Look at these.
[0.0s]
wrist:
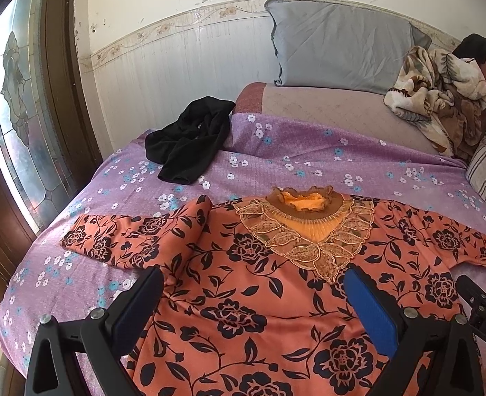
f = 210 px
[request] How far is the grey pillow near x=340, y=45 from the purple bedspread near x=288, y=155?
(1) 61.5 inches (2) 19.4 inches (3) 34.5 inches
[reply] 2
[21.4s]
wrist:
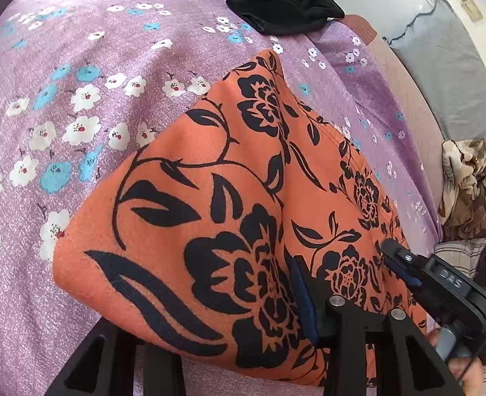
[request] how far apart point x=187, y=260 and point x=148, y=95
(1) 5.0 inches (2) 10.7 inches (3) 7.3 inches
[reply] 1
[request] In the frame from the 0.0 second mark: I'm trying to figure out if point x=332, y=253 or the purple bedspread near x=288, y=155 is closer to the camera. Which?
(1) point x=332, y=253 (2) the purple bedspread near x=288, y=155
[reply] 1
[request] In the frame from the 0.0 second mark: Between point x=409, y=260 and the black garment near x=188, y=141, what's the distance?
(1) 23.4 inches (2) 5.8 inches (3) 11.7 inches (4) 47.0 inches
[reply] 1
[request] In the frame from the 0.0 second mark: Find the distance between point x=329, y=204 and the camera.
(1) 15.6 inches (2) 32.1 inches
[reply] 1
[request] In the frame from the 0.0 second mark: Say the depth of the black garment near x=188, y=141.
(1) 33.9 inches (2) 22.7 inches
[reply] 2
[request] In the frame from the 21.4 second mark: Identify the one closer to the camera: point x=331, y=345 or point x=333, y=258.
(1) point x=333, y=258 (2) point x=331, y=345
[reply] 2
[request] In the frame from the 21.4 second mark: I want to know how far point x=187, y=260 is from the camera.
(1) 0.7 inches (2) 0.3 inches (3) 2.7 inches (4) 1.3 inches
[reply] 3
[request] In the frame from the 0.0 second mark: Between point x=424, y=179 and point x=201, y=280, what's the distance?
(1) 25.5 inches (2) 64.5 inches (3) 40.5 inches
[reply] 1
